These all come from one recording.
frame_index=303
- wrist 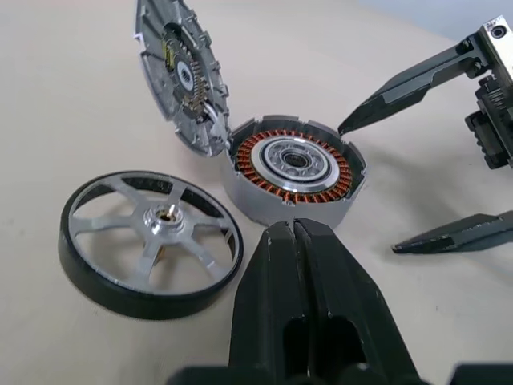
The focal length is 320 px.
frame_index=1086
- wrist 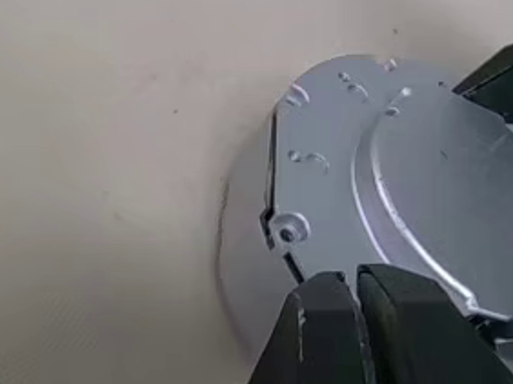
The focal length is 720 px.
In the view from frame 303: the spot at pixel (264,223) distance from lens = 18.3 cm.
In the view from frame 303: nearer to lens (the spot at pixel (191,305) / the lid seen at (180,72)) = The spot at pixel (191,305).
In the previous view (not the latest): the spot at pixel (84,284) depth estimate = 11.6 cm.
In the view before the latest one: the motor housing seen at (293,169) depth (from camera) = 18.9 cm.
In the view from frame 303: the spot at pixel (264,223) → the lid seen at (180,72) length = 9.2 cm.
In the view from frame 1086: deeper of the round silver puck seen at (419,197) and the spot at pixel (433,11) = The spot at pixel (433,11).
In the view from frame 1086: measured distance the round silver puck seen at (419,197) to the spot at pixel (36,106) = 8.2 cm.
